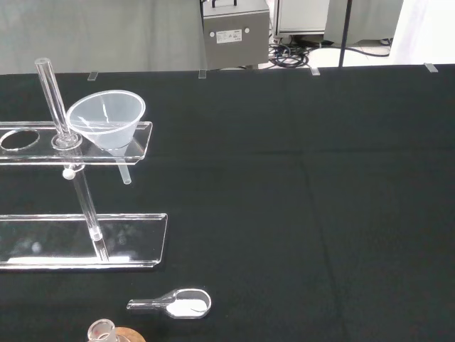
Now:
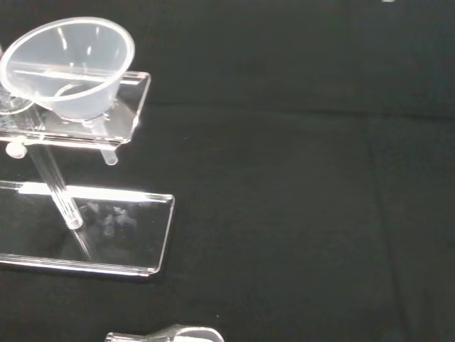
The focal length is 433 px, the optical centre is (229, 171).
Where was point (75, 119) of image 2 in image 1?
[108, 149]
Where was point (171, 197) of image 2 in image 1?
[165, 214]
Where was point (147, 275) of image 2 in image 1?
[152, 266]
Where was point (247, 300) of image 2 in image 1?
[224, 276]
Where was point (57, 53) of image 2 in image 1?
[99, 112]
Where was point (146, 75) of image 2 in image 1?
[150, 123]
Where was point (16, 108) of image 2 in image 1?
[71, 146]
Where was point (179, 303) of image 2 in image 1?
[176, 281]
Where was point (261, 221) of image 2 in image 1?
[231, 226]
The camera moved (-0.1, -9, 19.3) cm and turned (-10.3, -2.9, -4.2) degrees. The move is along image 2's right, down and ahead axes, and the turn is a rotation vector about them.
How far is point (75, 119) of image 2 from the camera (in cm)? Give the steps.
Match in image 1: (108, 149)
Lens distortion: small
With the camera's turn undone = (108, 149) rotated by (10.3, 2.9, 4.2) degrees = (133, 62)
Parallax in x = 133 - 75 = 58 px
Pixels from centre = 133 - 229 = -96 px
Depth = (focal length * move right - pixels from centre * move ahead) / parallax = (433 * (-0.1) - (-96) * 19.3) / 58 = (-43.3 - (-1852.8)) / 58 = 1809.5 / 58 = 31.2 cm
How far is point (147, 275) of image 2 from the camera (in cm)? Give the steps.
Match in image 1: (152, 266)
Lens distortion: small
With the camera's turn undone = (152, 266) rotated by (10.3, 2.9, 4.2) degrees = (172, 181)
Parallax in y = 181 - 275 = -94 px
Pixels from centre = 181 - 171 = 10 px
Depth = (focal length * move down - pixels from centre * move ahead) / parallax = (433 * (-9) - 10 * 19.3) / (-94) = (-3897 - 193) / (-94) = -4090 / (-94) = 43.5 cm
